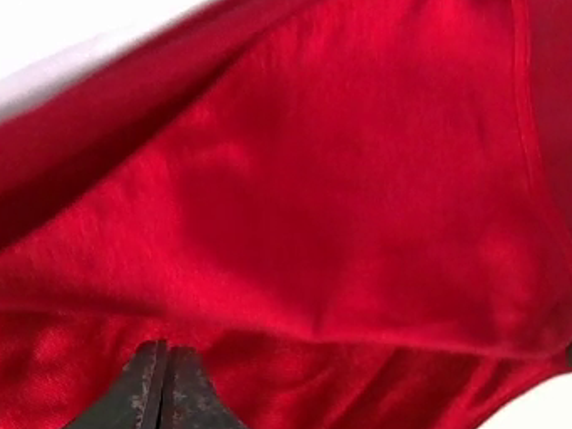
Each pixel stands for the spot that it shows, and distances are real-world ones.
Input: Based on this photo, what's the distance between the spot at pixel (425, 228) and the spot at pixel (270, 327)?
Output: approximately 7.4 centimeters
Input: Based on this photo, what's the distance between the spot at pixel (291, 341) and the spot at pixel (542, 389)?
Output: approximately 18.6 centimeters
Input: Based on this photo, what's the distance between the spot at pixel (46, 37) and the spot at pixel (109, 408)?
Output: approximately 9.6 centimeters
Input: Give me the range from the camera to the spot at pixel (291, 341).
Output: approximately 23.0 centimeters
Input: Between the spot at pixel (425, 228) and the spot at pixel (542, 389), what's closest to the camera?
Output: the spot at pixel (425, 228)
